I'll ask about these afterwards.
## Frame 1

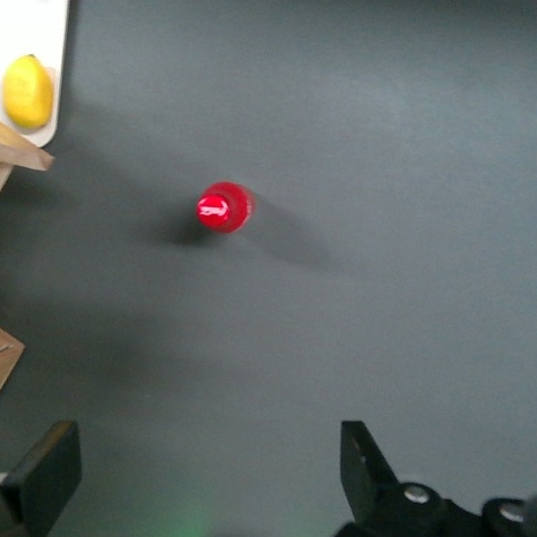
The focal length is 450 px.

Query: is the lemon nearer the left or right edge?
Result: Left.
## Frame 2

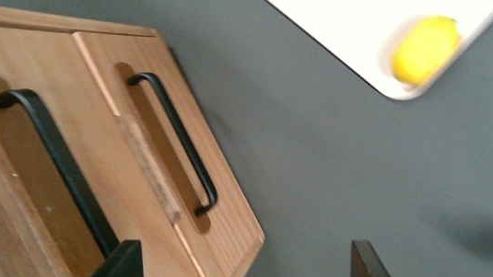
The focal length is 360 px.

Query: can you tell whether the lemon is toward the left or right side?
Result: Right.
